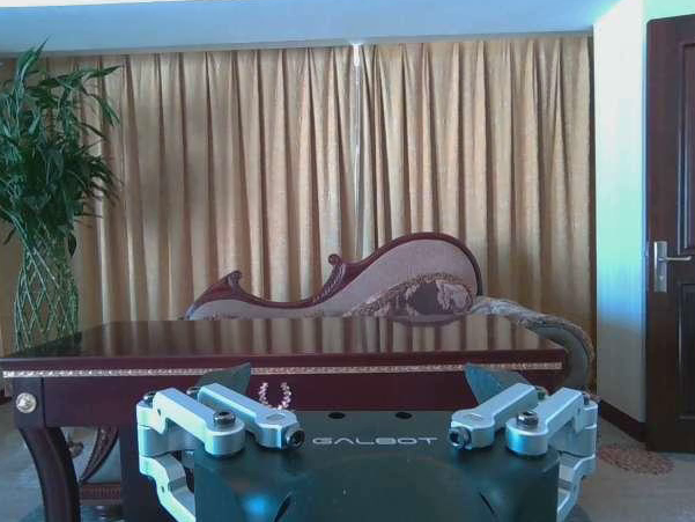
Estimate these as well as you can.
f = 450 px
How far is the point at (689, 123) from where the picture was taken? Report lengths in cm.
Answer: about 209.4 centimetres
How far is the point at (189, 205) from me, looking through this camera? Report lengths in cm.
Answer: about 307.6 centimetres
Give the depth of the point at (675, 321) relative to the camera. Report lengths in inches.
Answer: about 83.3 inches
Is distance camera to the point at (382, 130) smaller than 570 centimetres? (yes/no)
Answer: yes
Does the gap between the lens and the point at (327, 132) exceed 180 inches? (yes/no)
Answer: no
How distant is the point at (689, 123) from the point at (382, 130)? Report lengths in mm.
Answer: about 1677 millimetres
